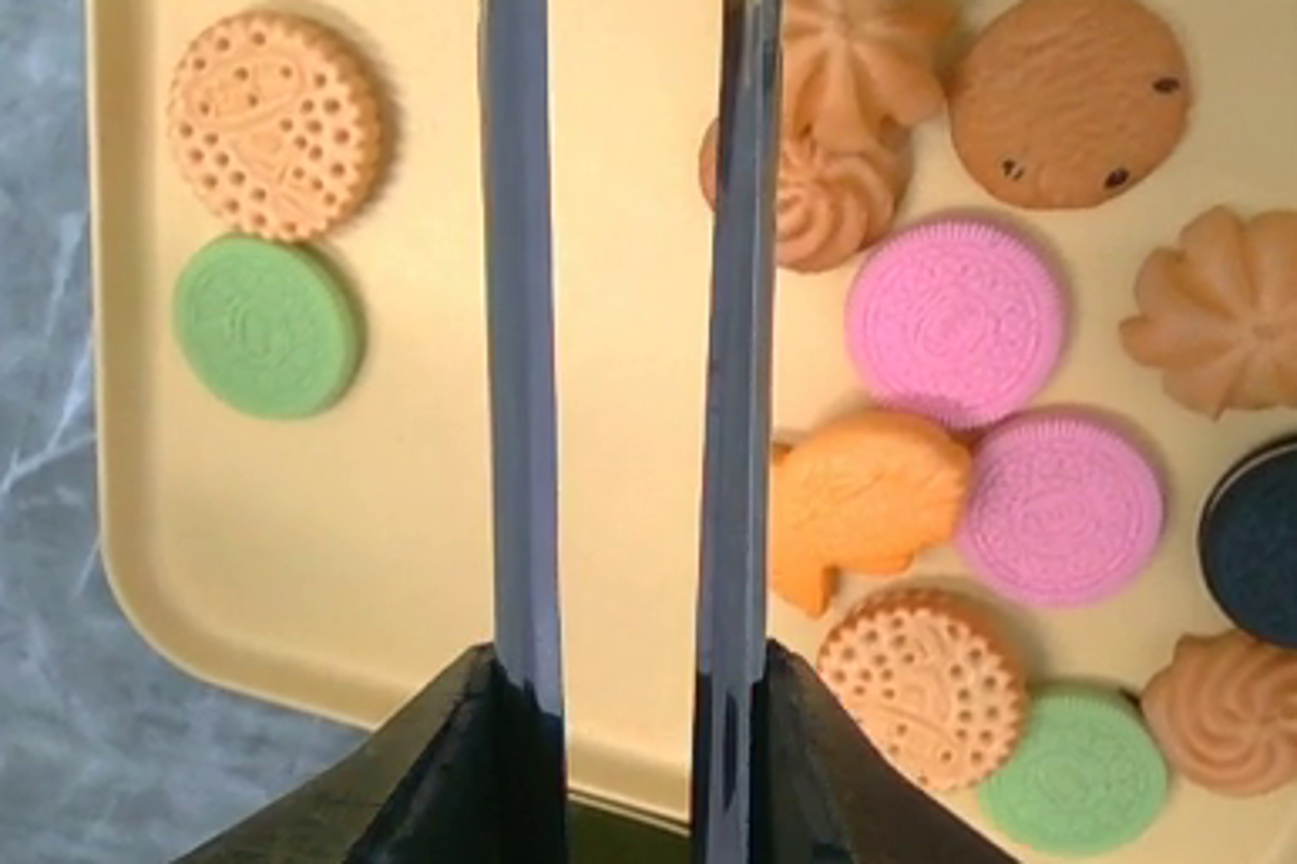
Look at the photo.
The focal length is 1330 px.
(1) I'd like the distance from the camera to the green disc at pixel [263, 310].
Solution: about 30.2 cm
(2) Set the gripper width for the pink disc at pixel [959, 310]: how wide is it?
Solution: about 4.4 cm
(3) Find the true width of the green disc at pixel [263, 310].
Solution: about 4.6 cm
(4) how far away is the pink disc at pixel [959, 310] from the camera in this shot
Solution: about 26.8 cm
(5) Depth estimate for the orange fish at pixel [875, 485], please.
Solution: about 27.2 cm
